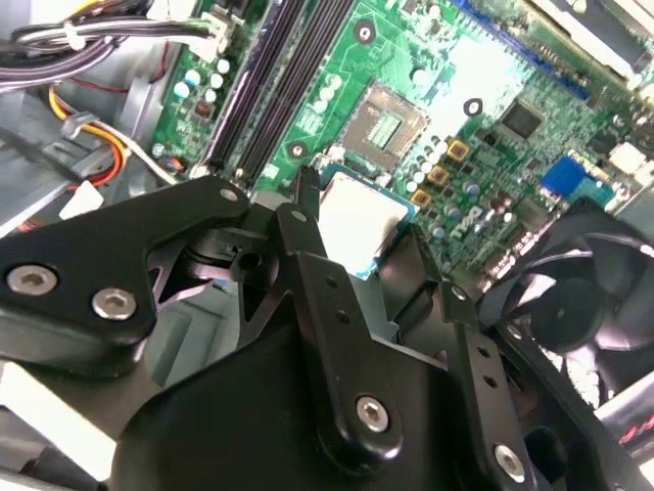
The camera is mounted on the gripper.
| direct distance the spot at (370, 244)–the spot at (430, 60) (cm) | 12.7 |
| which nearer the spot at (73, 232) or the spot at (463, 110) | spot at (73, 232) |
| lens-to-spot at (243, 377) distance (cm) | 6.6 |
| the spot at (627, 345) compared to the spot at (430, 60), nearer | spot at (627, 345) |
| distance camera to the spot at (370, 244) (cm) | 15.4 |
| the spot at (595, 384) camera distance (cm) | 17.1 |
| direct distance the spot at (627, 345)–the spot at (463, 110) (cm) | 14.5 |
